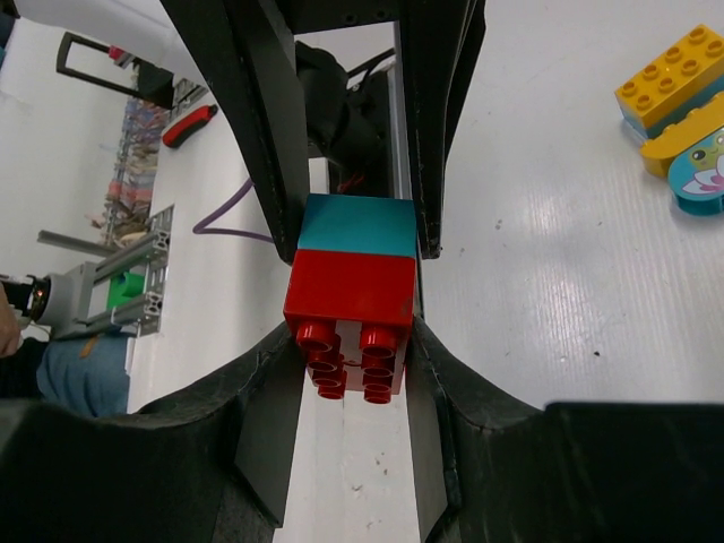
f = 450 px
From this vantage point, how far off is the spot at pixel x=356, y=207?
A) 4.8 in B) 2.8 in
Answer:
A
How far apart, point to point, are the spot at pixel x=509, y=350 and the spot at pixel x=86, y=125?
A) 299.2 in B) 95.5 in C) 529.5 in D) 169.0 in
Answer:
B
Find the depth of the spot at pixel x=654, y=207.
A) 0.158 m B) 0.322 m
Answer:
B
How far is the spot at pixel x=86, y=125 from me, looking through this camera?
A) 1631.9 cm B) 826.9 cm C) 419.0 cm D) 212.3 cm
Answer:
D
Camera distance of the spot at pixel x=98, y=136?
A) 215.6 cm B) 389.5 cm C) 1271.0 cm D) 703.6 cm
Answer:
A
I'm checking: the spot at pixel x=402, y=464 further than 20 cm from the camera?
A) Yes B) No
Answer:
A
